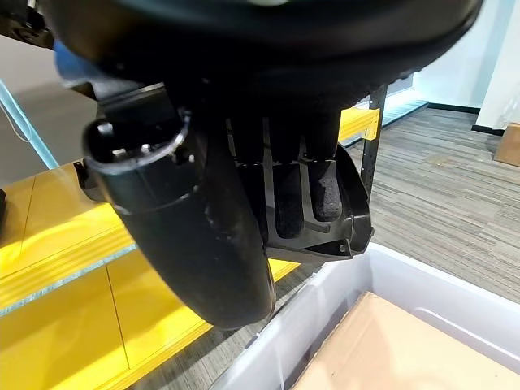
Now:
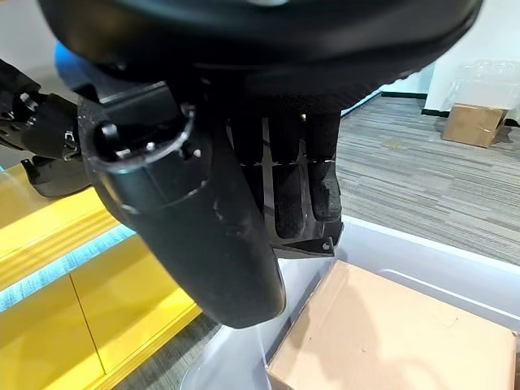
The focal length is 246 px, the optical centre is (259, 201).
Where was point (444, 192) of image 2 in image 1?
[492, 219]
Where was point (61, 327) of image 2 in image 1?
[94, 316]
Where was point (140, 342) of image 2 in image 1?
[164, 343]
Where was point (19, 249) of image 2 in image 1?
[67, 250]
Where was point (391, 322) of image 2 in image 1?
[422, 368]
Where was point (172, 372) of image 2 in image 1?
[190, 373]
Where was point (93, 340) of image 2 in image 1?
[121, 333]
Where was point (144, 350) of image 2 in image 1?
[166, 352]
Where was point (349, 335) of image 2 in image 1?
[375, 375]
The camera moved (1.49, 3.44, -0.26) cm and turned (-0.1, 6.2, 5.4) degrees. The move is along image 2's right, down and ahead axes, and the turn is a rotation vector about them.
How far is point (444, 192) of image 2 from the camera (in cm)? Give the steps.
Match in image 1: (492, 219)
Lens distortion: small
Without the rotation = (492, 219) rotated by (0.1, -6.2, -5.4) degrees = (447, 198)
Disparity in y = 198 − 192 = 6 px, too small to triangulate
Estimated depth ≈ 131.4 cm
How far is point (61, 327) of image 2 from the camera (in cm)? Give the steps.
Match in image 1: (94, 316)
Lens distortion: small
Without the rotation = (94, 316) rotated by (0.1, -6.2, -5.4) degrees = (65, 342)
Disparity in y = 342 − 327 = 15 px
Pixels from centre = 342 − 201 = 141 px
Depth = (focal length × move down − pixels from centre × move ahead) ÷ disparity = (246 × 3.44 − 141 × (-0.26)) ÷ 15 = (846.24 − (-36.66)) ÷ 15 = 882.9 ÷ 15 = 58.9 cm
